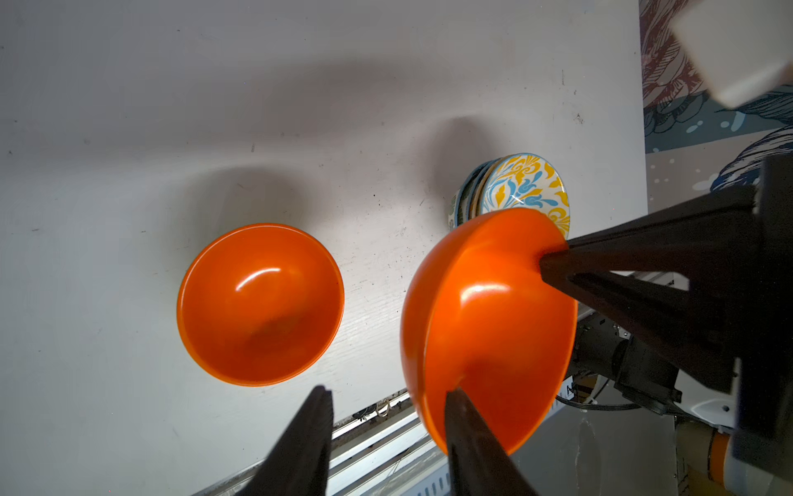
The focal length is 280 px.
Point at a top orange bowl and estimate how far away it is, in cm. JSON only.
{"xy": [260, 305], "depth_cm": 24.7}
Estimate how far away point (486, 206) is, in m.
0.309
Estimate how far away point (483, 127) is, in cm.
36.5
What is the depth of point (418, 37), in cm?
32.1
